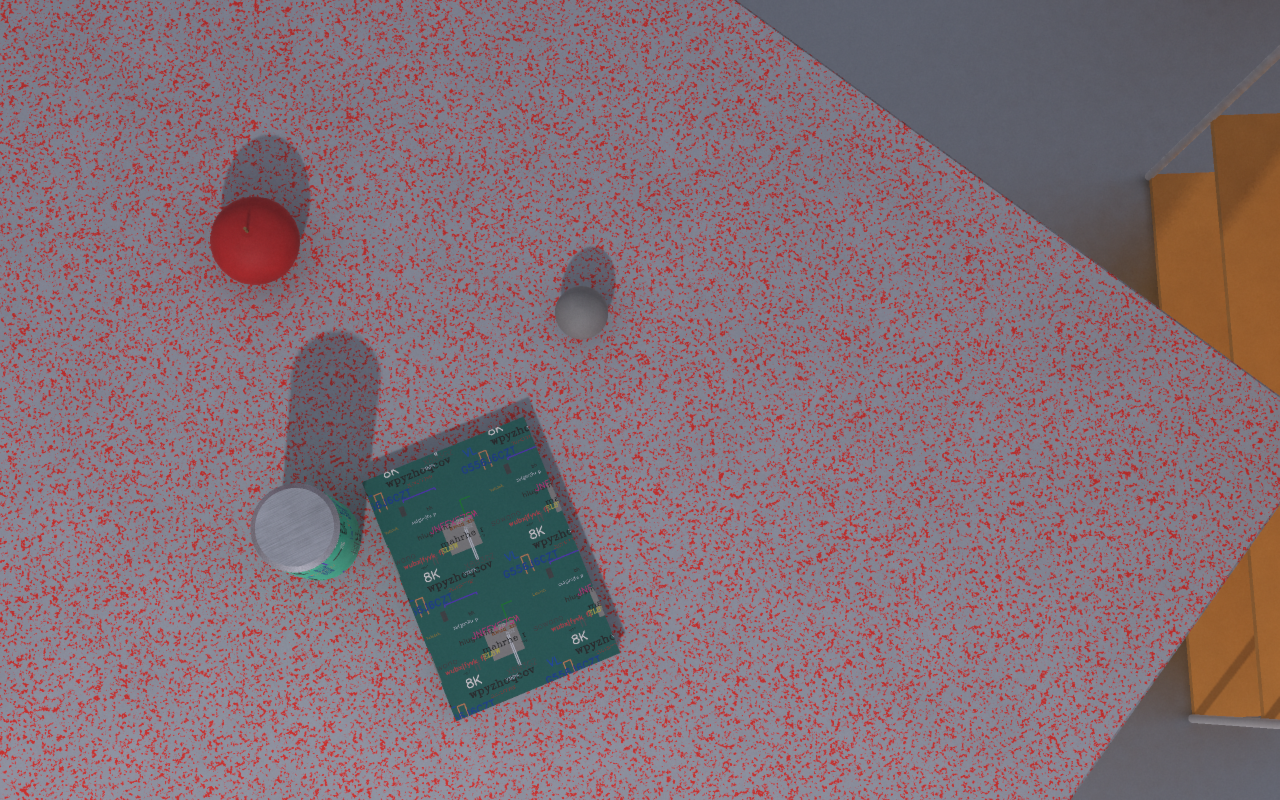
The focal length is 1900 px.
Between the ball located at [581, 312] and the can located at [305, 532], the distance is 28 cm.
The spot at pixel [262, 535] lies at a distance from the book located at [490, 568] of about 19 cm.
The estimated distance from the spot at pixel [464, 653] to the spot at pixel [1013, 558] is 44 cm.
